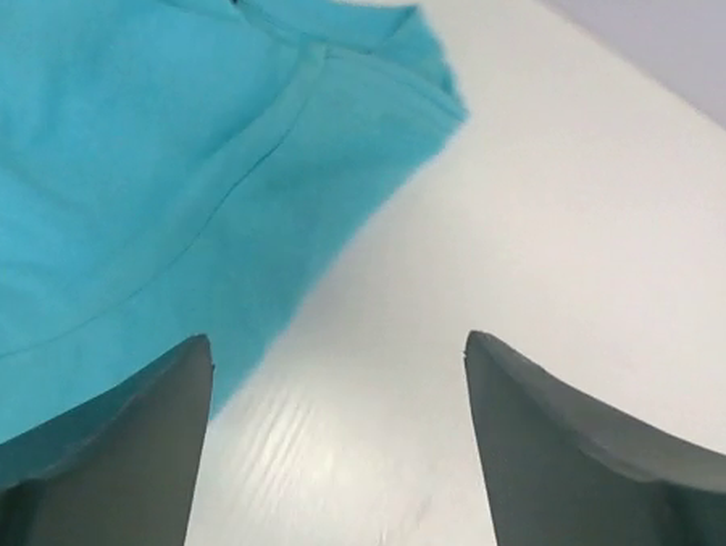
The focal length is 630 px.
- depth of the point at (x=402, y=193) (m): 0.299
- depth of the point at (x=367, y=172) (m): 0.293
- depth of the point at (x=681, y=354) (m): 0.338
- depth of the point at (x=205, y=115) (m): 0.271
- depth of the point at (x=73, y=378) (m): 0.257
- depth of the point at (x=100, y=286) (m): 0.260
